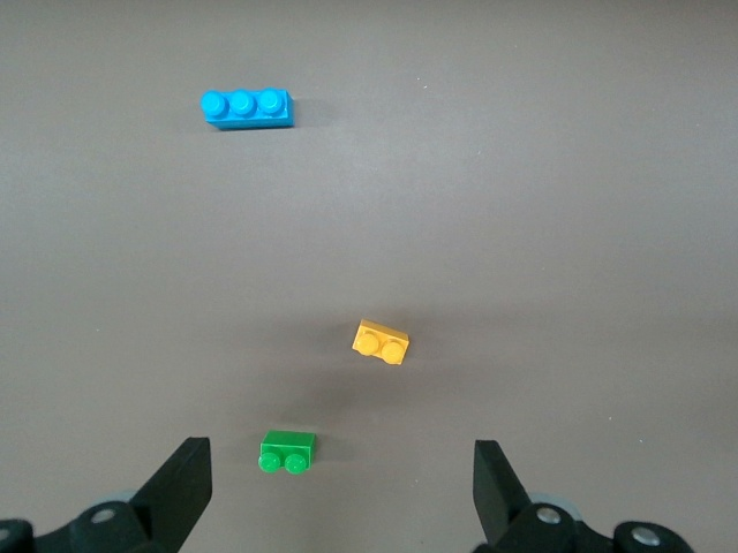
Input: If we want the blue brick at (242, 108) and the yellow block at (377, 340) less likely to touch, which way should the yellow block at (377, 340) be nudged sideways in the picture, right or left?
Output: right
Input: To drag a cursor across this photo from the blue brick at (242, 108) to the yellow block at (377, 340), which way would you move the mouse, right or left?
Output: right
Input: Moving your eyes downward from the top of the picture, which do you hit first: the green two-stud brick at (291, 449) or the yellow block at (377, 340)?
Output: the yellow block
